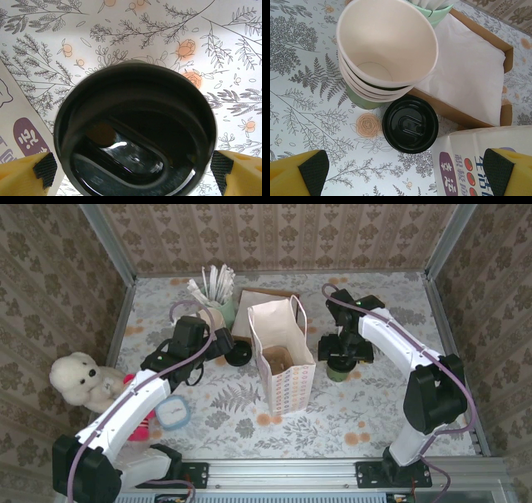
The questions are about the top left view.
Own-frame vertical fingertip shift toward the coffee cup at pixel (135, 131): Up.
